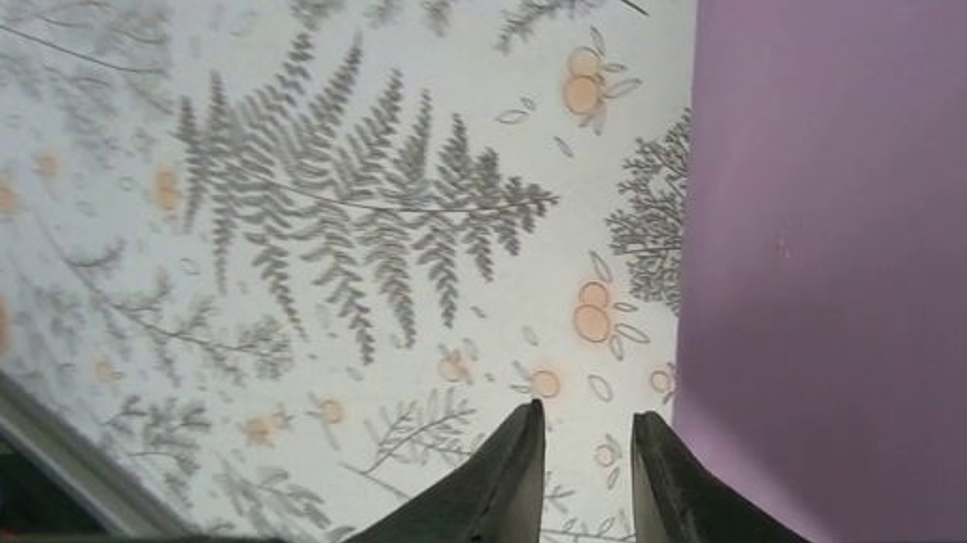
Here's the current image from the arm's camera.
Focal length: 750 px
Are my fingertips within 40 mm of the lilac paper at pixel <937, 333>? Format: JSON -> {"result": false}
